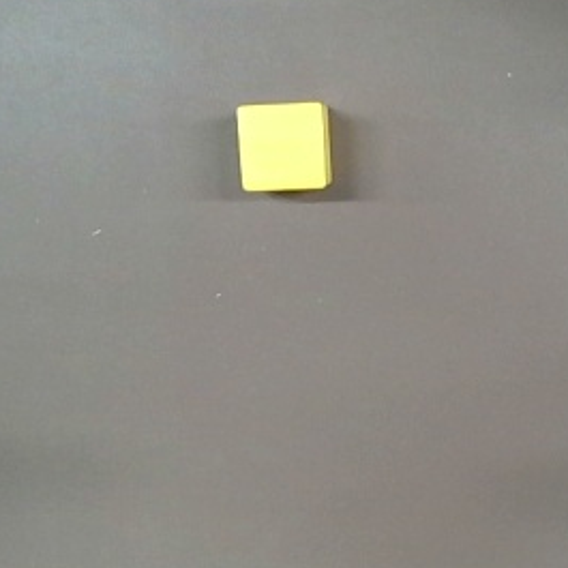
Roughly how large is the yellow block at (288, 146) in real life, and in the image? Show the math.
True size ≈ 5.1 cm
Opposite edges: (241, 149), (329, 144)
Apparent size = √((329 − 241)² + (149 − 144)²) = 88 px
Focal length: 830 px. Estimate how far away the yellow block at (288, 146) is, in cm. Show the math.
Distance from the camera = focal length × true size / apparent size = 830 × 5.1 / 88 = 48.1 cm
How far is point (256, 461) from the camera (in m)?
0.580
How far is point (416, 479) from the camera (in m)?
0.578
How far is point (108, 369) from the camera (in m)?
0.569
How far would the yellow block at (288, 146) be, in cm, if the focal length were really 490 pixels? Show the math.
Distance from the camera = focal length × true size / apparent size = 490 × 5.1 / 88 = 28.4 cm
